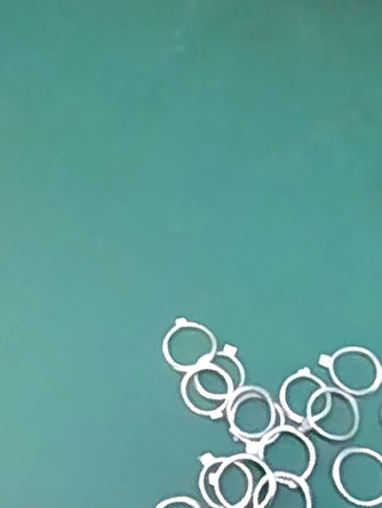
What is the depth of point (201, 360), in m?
0.320
